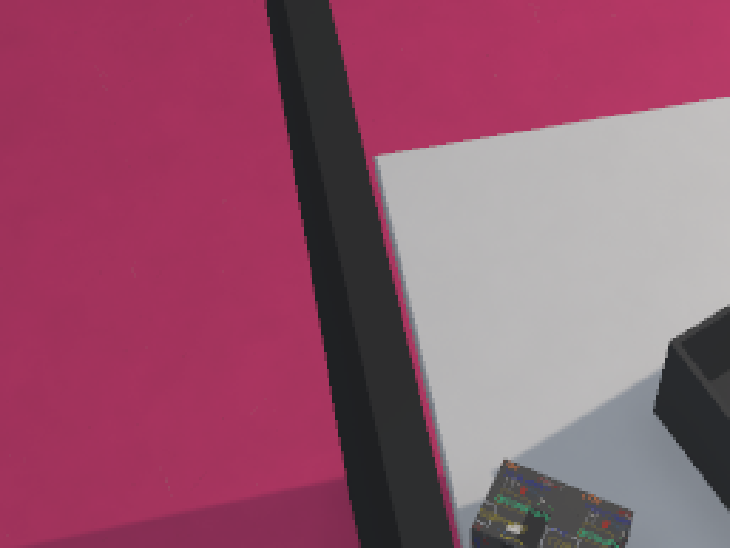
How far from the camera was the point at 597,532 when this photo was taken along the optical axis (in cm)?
120.1

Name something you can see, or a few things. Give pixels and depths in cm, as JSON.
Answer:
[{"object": "box", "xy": [549, 535], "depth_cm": 120.2}]

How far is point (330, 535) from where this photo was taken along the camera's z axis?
1.994 m

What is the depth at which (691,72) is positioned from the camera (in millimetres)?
2265

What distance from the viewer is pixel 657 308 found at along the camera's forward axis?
1.351 m
